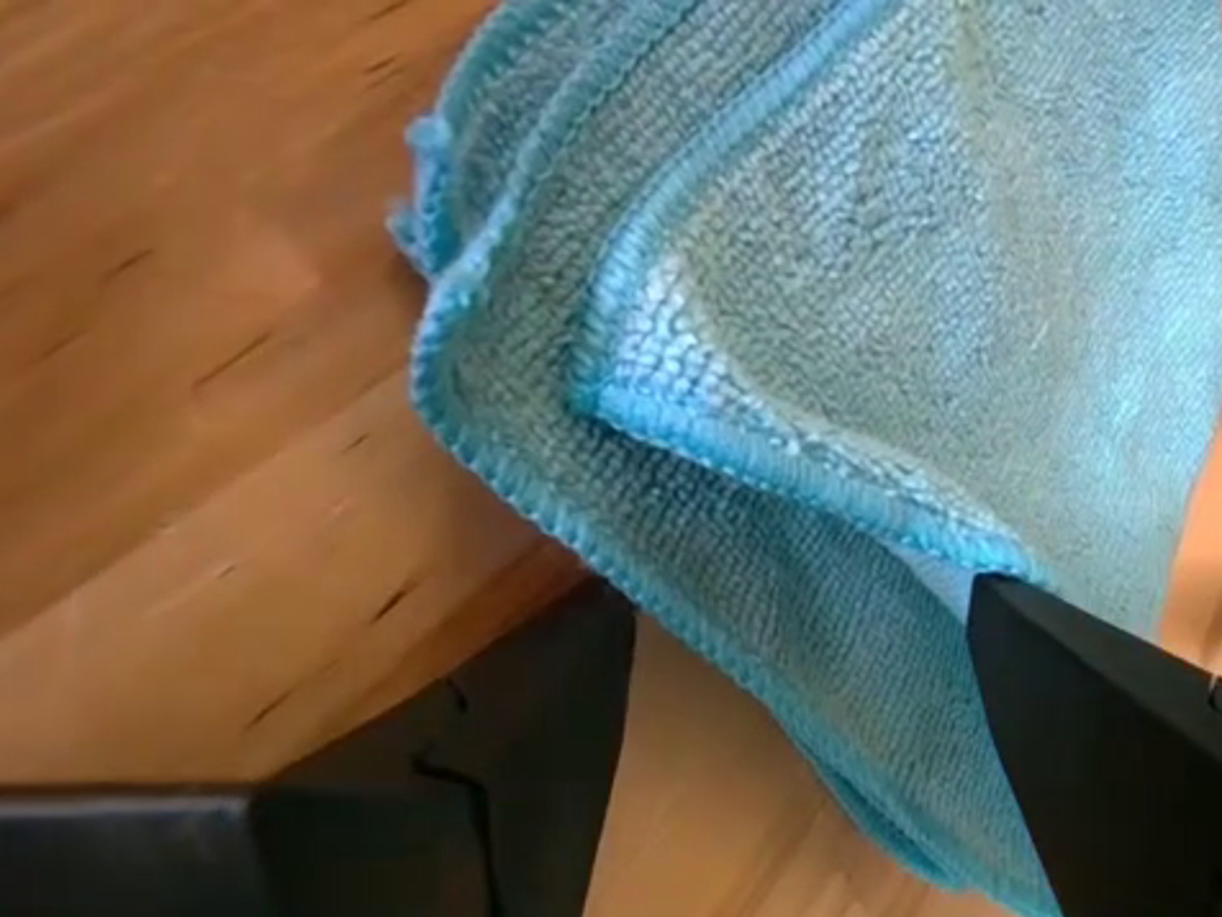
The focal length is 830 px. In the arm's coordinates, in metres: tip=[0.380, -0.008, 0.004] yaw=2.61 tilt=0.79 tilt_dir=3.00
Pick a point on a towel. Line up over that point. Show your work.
Towel: at (838, 245)
Where the gripper would land: (768, 604)
Offset right in the picture ≈ 0.013 m
Offset up in the picture ≈ 0.051 m
Picture right, in the arm's axes = (cos(yaw), sin(yaw)) = (cos(2.61), sin(2.61)) = (-0.862, 0.507)
Picture up, in the arm's axes = (-sin(yaw), cos(yaw)) = (-0.507, -0.862)
Move = offset right × picture right + offset up × picture up = 0.013 × (-0.862, 0.507) + 0.051 × (-0.507, -0.862) = (-0.037, -0.037) m
New position = tip + move = (0.380, -0.008) + (-0.037, -0.037) = (0.343, -0.045) m
Length of the move = √((-0.037)² + (-0.037)²) = 0.052 m
Lined up to begin with (within 0.02 m)? 0.052 ≥ 0.02, so no
